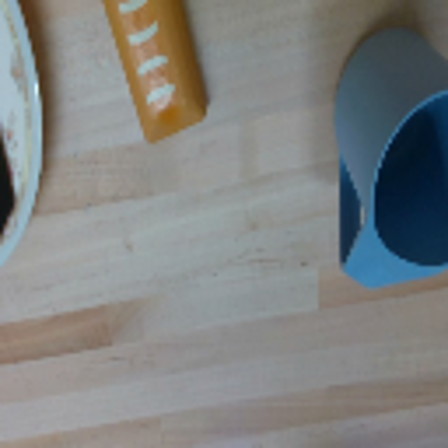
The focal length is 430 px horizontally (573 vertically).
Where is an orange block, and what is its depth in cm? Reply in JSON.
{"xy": [155, 43], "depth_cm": 26.8}
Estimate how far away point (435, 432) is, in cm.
42.1
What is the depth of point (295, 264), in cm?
35.3
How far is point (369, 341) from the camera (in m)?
0.38
